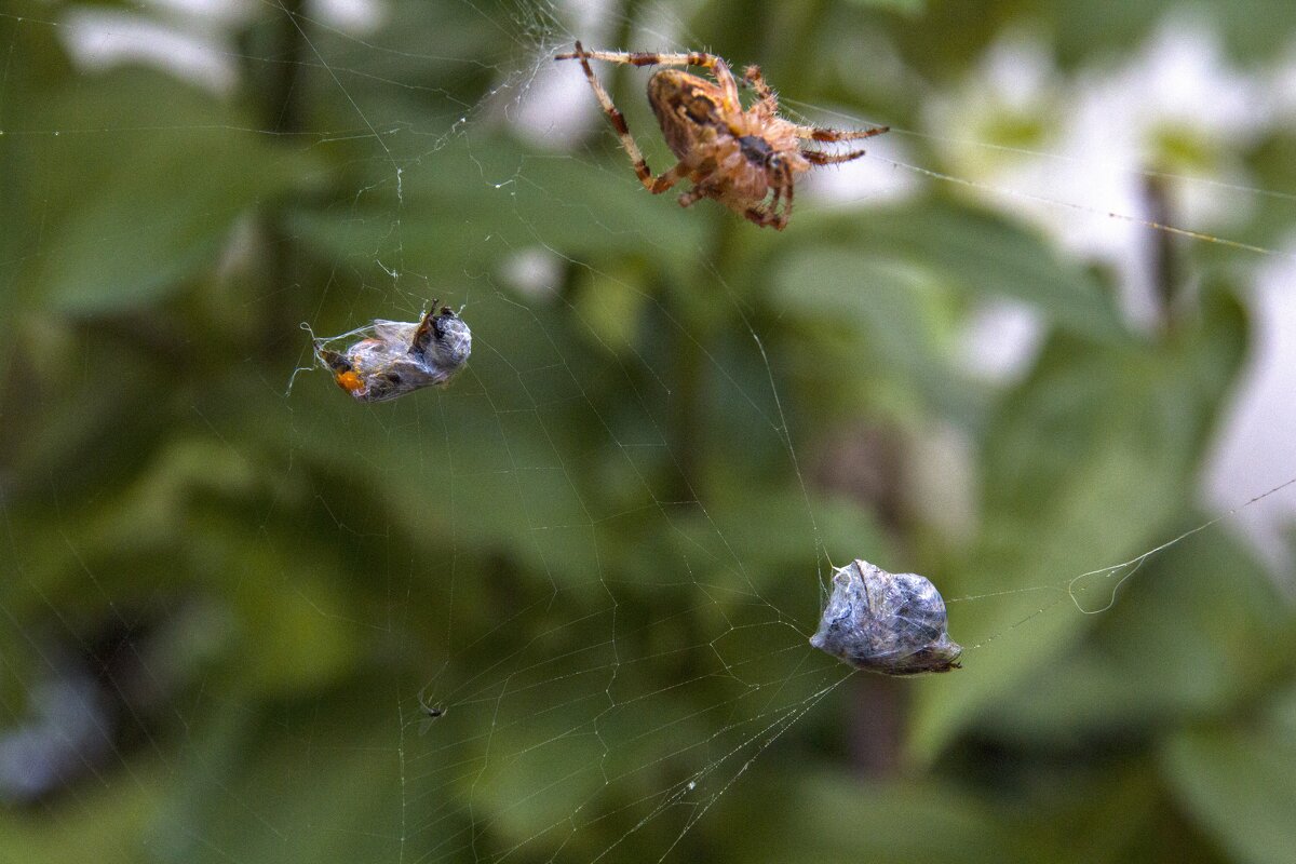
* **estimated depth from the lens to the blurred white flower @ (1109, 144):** 28.4 centimetres
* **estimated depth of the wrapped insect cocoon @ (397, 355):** 15.4 centimetres
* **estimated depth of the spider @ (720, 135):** 17.8 centimetres
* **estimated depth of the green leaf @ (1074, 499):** 19.1 centimetres
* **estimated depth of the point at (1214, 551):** 22.8 centimetres
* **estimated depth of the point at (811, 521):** 18.5 centimetres
